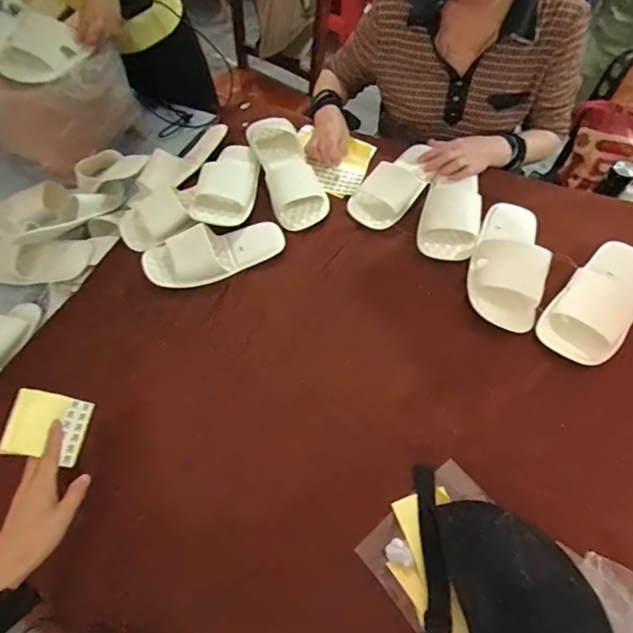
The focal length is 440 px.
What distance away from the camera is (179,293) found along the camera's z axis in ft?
2.44

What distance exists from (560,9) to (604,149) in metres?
0.54

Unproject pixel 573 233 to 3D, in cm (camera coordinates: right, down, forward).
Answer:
(46.6, -15.0, 80.0)

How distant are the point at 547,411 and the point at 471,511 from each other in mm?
200

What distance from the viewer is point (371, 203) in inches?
31.49

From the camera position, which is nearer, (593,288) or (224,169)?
(593,288)

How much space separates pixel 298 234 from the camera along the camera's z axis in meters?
0.80

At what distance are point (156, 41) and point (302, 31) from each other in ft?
2.03

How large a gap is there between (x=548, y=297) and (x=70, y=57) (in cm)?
96.9

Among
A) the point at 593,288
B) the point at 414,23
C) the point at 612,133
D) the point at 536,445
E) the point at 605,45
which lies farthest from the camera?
the point at 605,45

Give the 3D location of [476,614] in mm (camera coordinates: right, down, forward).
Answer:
(180, 336, 497)

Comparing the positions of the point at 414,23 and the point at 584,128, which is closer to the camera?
the point at 414,23

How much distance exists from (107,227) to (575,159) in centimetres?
124.3

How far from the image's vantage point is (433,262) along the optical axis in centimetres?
77.2

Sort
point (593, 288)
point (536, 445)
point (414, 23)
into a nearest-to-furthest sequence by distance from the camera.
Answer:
point (536, 445), point (593, 288), point (414, 23)

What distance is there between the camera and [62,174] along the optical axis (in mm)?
914

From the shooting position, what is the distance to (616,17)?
5.775ft

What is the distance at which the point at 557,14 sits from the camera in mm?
786

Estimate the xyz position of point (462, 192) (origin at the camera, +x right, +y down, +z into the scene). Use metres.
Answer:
(0.277, -0.236, 0.836)

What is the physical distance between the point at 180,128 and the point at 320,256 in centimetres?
60.8

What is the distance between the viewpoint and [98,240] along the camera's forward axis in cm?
81.6

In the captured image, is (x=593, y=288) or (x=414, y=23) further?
(x=414, y=23)

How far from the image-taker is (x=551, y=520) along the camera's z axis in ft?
1.87
